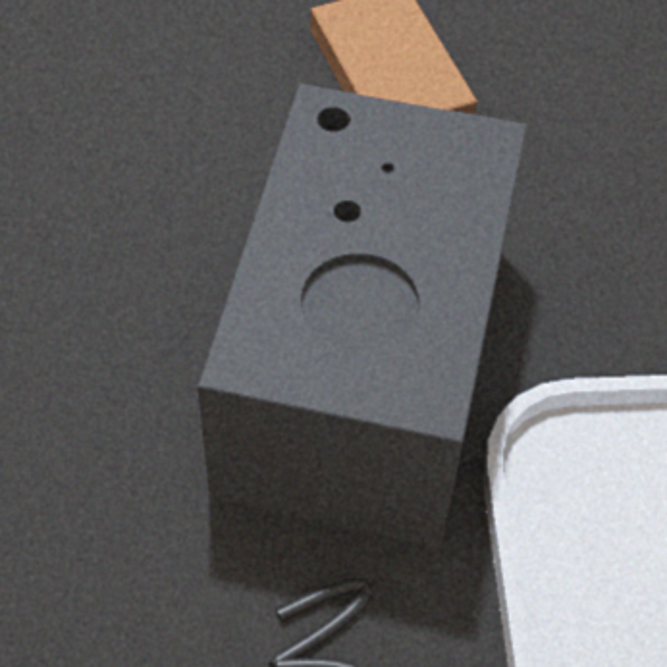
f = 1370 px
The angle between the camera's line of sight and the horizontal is 56°.
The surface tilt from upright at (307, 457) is 0°.
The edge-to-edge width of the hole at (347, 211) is 0.4 inches.
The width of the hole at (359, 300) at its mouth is 1.5 inches.
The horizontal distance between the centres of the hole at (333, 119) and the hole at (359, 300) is 3.2 inches.
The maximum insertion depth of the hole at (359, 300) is 0.2 inches.
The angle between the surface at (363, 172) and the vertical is 90°.
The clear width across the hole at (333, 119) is 0.5 inches.
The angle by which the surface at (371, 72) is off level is 0°.
